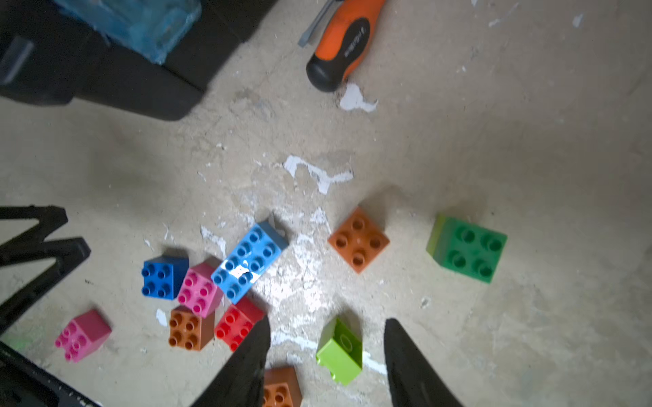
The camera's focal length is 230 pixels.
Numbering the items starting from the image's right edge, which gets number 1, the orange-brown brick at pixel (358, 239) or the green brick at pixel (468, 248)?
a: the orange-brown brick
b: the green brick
b
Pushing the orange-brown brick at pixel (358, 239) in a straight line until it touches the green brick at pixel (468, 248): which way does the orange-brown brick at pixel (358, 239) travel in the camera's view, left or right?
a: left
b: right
b
